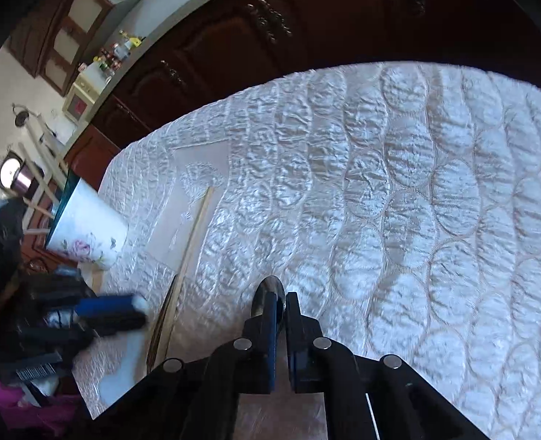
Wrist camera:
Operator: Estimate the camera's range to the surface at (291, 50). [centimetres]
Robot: 57.4 cm
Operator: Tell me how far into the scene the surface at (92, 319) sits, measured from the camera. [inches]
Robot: 3.6 in
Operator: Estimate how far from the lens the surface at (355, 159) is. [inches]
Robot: 5.9 in
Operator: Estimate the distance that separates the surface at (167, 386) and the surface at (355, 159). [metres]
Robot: 0.166 m
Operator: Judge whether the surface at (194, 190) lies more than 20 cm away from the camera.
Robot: Yes
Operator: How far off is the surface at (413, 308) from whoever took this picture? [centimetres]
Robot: 9.8 cm
